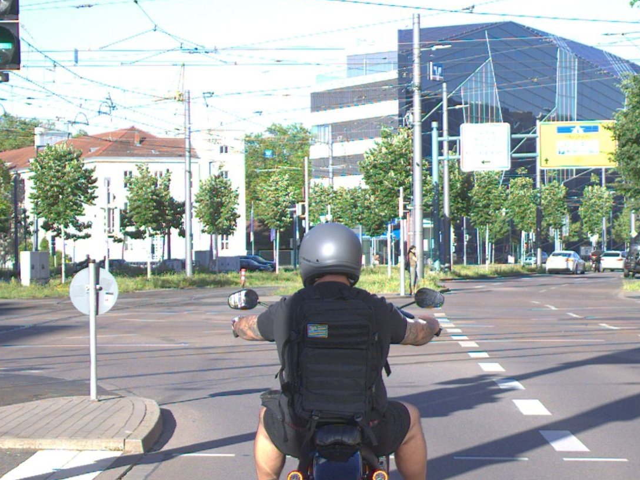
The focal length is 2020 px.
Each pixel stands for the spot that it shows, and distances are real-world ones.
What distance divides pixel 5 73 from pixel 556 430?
6.87m

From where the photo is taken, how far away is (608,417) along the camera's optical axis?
17.7 metres

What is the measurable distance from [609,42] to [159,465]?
26353 mm

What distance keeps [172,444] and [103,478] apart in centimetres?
222

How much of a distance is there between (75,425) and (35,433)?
0.58 m

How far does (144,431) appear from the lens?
1489 cm

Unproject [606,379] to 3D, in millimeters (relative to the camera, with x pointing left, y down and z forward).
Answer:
(-3150, 1524, 22085)

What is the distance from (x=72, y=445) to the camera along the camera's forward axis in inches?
564

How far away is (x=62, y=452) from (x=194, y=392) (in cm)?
575

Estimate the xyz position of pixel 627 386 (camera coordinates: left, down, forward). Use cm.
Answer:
(-320, 152, 2089)

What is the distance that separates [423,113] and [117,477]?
2334 inches

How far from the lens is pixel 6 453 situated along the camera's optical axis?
14.1 metres

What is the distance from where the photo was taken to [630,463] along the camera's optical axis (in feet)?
46.2

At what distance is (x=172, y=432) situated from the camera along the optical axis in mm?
15506

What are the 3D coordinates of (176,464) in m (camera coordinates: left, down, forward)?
(0.98, 1.51, 13.72)

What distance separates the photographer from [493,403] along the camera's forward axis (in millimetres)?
18857

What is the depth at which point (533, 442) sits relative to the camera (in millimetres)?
15437

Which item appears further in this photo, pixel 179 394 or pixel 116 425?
pixel 179 394

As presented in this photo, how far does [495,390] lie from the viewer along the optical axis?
2048 cm
